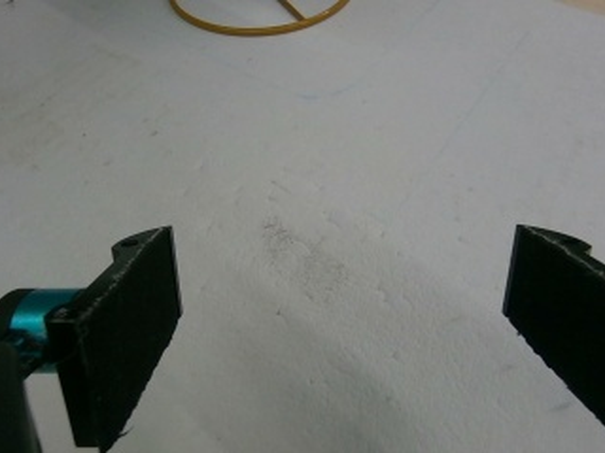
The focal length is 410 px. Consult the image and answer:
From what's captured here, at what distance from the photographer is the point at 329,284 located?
18.7 cm

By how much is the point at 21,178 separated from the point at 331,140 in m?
0.177

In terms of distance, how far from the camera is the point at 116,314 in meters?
0.073

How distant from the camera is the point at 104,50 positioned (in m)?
0.292

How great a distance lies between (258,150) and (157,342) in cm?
16.0

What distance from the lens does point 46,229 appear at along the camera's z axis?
209 mm

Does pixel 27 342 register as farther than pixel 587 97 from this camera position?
No

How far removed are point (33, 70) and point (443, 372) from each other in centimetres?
31.8

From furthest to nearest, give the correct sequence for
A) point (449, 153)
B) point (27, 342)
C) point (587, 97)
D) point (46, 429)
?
point (587, 97)
point (449, 153)
point (46, 429)
point (27, 342)

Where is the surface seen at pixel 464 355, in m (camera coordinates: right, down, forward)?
(0.066, 0.053, 0.168)

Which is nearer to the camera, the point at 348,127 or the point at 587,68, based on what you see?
the point at 348,127

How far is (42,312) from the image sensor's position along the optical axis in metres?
0.071

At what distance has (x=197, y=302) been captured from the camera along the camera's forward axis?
18.5 cm

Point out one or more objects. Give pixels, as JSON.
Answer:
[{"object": "ring", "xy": [258, 19]}]

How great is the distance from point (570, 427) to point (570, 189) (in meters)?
0.118

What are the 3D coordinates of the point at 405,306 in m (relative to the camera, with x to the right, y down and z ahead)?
(0.045, 0.035, 0.181)

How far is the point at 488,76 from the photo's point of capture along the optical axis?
261mm

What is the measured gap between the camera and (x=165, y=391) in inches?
6.46
